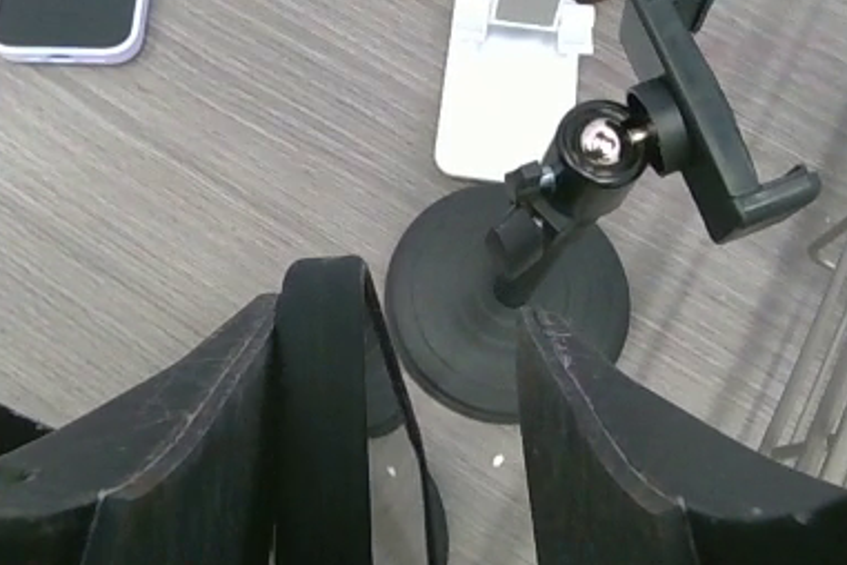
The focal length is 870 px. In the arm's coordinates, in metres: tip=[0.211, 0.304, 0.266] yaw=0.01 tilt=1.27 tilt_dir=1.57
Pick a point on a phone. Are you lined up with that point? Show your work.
Phone: pixel (327, 468)
Going straight down, the gripper lands at: (404, 481)
Offset right in the picture ≈ -0.009 m
Offset up in the picture ≈ -0.026 m
Picture right, in the arm's axes = (cos(yaw), sin(yaw)) = (cos(0.01), sin(0.01)) = (1.000, 0.010)
Picture up, in the arm's axes = (-sin(yaw), cos(yaw)) = (-0.010, 1.000)
Move = offset right · picture right + offset up · picture up = -0.009 · (1.000, 0.010) + (-0.026) · (-0.010, 1.000) = (-0.009, -0.026) m
Goal = tip + move = (0.211, 0.304) + (-0.009, -0.026) = (0.202, 0.278) m
Distance to move = √((-0.009)² + (-0.026)²) = 0.028 m
Lined up (within 0.02 m)? 0.028 ≥ 0.02, so no
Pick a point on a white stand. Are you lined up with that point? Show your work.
White stand: pixel (539, 21)
Going straight down, the gripper lands at: (404, 481)
Offset right in the picture ≈ 0.061 m
Offset up in the picture ≈ 0.201 m
Picture right, in the arm's axes = (cos(yaw), sin(yaw)) = (cos(0.01), sin(0.01)) = (1.000, 0.010)
Picture up, in the arm's axes = (-sin(yaw), cos(yaw)) = (-0.010, 1.000)
Move = offset right · picture right + offset up · picture up = 0.061 · (1.000, 0.010) + 0.201 · (-0.010, 1.000) = (0.059, 0.202) m
Goal = tip + move = (0.211, 0.304) + (0.059, 0.202) = (0.270, 0.506) m
Distance to move = √(0.059² + 0.202²) = 0.210 m
Lined up (within 0.02 m)? 0.210 ≥ 0.02, so no
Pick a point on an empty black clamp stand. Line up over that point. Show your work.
Empty black clamp stand: pixel (661, 132)
Going straight down, the gripper lands at: (404, 481)
Offset right in the picture ≈ 0.069 m
Offset up in the picture ≈ 0.071 m
Picture right, in the arm's axes = (cos(yaw), sin(yaw)) = (cos(0.01), sin(0.01)) = (1.000, 0.010)
Picture up, in the arm's axes = (-sin(yaw), cos(yaw)) = (-0.010, 1.000)
Move = offset right · picture right + offset up · picture up = 0.069 · (1.000, 0.010) + 0.071 · (-0.010, 1.000) = (0.068, 0.072) m
Goal = tip + move = (0.211, 0.304) + (0.068, 0.072) = (0.279, 0.376) m
Distance to move = √(0.068² + 0.072²) = 0.099 m
Already lined up (within 0.02 m)? 0.099 ≥ 0.02, so no
